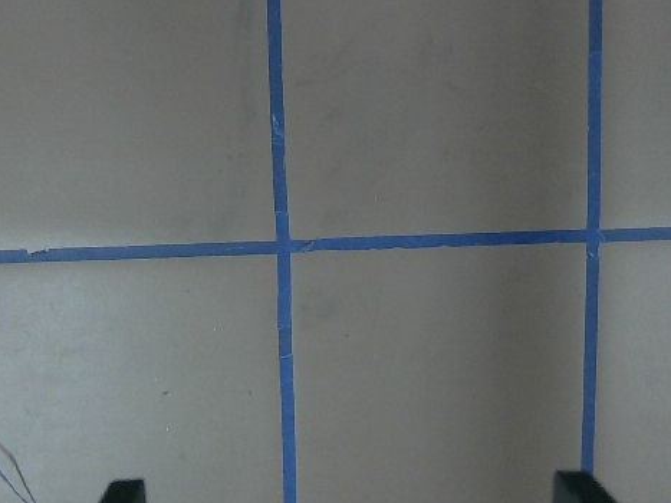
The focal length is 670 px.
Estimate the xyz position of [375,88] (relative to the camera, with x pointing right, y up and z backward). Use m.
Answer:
(0.029, 0.120, -0.495)

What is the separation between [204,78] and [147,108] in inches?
1.86

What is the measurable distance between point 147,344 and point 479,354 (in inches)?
10.08

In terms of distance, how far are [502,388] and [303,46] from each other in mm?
303

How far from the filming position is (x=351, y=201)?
50.3cm

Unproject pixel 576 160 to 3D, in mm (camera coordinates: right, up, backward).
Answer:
(182, 69, -517)

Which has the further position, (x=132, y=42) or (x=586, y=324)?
(x=586, y=324)

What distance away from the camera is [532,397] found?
1.760 ft

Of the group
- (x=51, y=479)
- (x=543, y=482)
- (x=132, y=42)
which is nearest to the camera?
(x=132, y=42)

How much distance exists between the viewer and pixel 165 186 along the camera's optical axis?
1.603ft

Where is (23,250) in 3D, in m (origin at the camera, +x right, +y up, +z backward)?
(-0.231, 0.001, -0.483)

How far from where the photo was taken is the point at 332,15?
486 mm

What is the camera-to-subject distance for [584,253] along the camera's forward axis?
0.526m

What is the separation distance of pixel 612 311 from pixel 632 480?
5.59 inches

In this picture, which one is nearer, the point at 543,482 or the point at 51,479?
the point at 51,479

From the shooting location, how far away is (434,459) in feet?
1.754

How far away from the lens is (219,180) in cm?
49.2

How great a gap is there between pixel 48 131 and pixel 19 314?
0.453 ft

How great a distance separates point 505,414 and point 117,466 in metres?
0.306

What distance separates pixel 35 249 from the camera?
1.589ft

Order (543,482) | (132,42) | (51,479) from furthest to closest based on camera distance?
1. (543,482)
2. (51,479)
3. (132,42)

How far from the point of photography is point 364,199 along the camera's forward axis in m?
0.504
